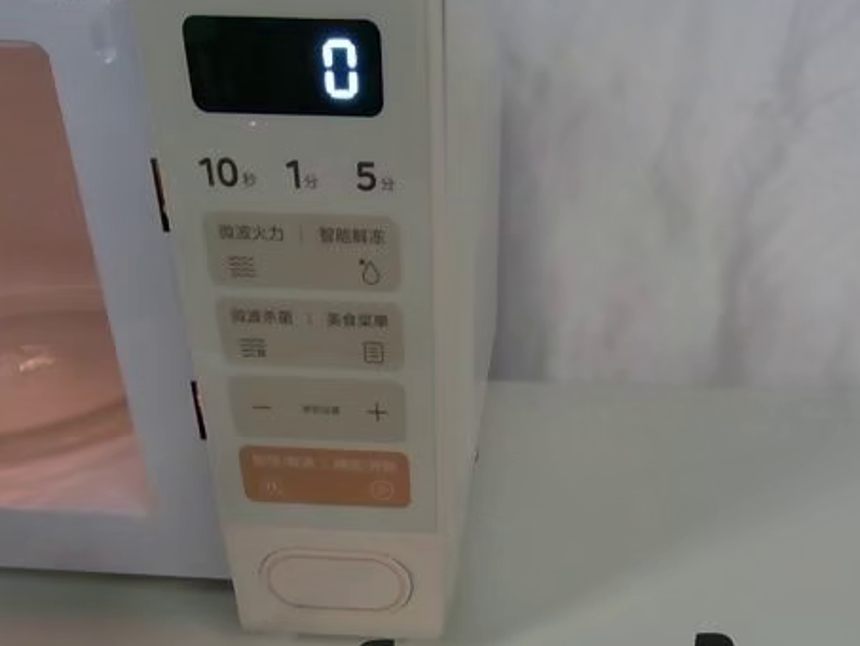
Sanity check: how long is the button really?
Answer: 5.7 centimeters.
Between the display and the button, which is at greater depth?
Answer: The button.
